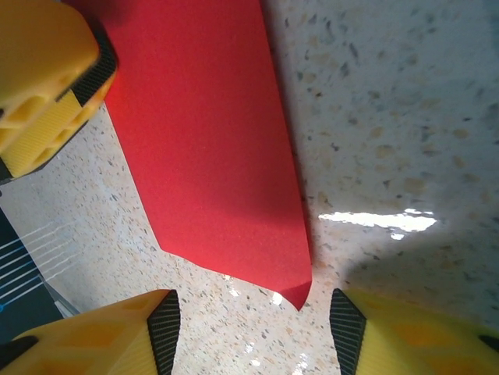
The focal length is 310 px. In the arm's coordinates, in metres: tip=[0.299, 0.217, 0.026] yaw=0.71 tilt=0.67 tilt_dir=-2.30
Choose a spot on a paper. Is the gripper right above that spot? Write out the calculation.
Paper: at (211, 156)
Where the gripper would land: (288, 268)
Offset right in the image ≈ -0.032 m
Offset up in the image ≈ 0.034 m
Image right, in the arm's axes = (cos(yaw), sin(yaw)) = (cos(0.71), sin(0.71)) = (0.758, 0.652)
Image up, in the arm's axes = (-sin(yaw), cos(yaw)) = (-0.652, 0.758)
Move = offset right × image right + offset up × image up = -0.032 × (0.758, 0.652) + 0.034 × (-0.652, 0.758) = (-0.046, 0.005) m
Target = tip + move = (0.299, 0.217) + (-0.046, 0.005) = (0.253, 0.222) m
Length of the move = √((-0.046)² + 0.005²) = 0.046 m
Lined up (within 0.02 m)? 0.046 ≥ 0.02, so no
